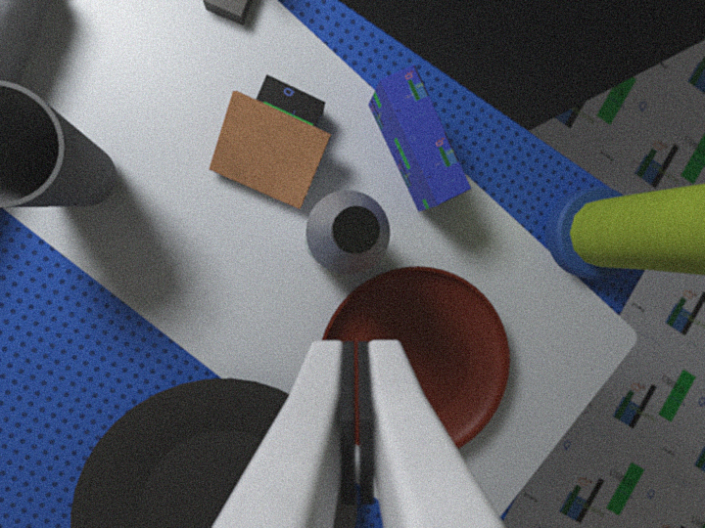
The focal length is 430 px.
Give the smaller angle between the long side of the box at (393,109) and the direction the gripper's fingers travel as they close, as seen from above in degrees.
Around 64°.

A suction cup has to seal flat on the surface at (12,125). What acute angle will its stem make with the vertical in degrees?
Around 84°.

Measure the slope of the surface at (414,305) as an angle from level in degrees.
Around 0°.

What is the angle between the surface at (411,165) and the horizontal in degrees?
Around 90°.

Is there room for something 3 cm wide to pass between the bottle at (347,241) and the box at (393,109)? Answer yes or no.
Yes.

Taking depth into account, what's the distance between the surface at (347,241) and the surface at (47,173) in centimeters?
Around 28 cm.

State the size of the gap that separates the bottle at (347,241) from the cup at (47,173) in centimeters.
Around 16 cm.

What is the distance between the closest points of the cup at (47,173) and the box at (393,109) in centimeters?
Around 23 cm.

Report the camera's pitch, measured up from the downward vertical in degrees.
Around 7°.

